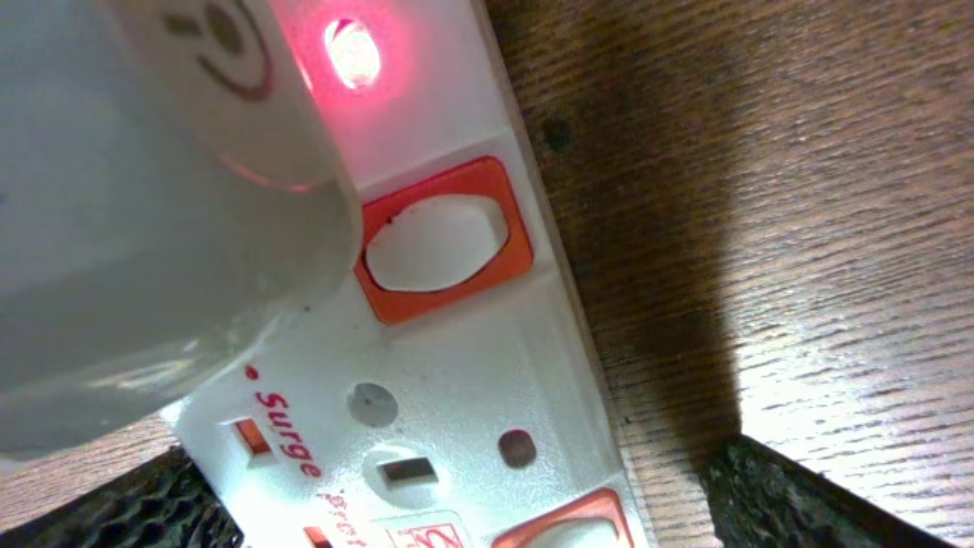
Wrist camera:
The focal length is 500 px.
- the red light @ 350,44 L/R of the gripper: left
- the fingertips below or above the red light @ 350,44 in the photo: below
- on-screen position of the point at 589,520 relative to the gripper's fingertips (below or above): below
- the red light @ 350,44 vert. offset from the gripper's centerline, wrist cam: 7 centimetres up
